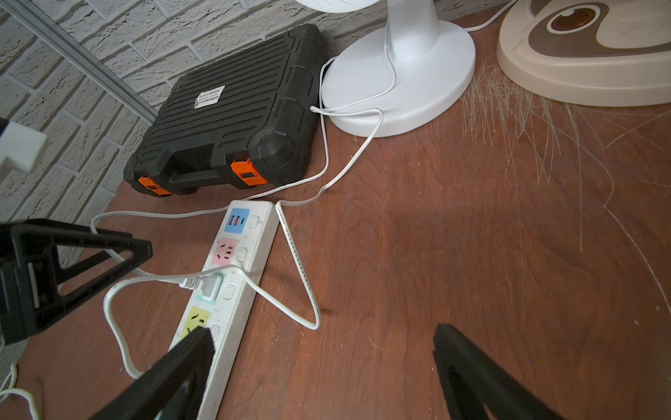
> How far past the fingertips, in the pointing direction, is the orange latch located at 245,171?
24.9 cm
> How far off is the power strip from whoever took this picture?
26.2 cm
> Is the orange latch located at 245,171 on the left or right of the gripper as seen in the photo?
Left
